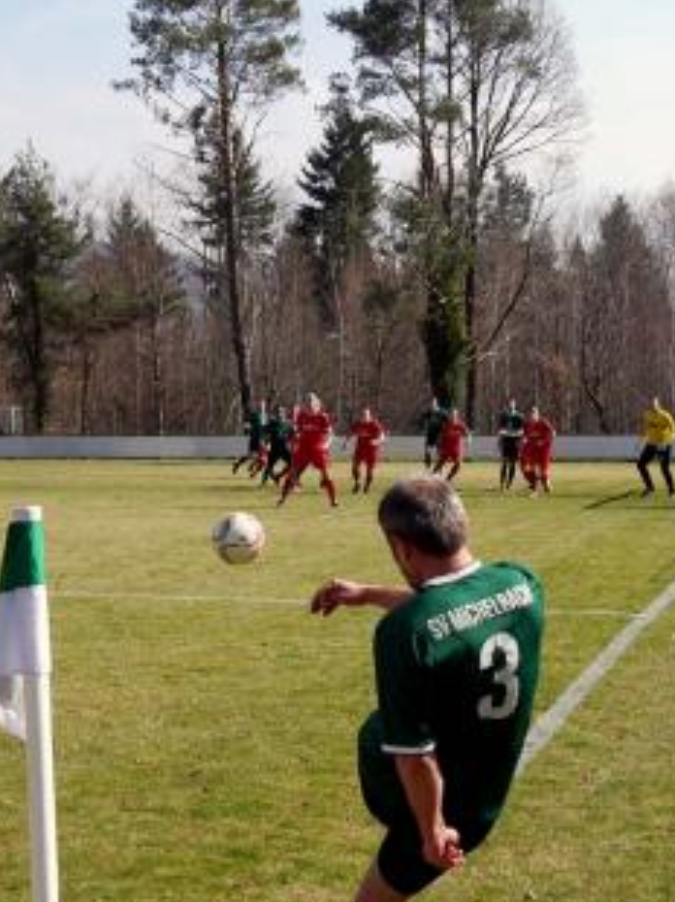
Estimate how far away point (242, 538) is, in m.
6.863
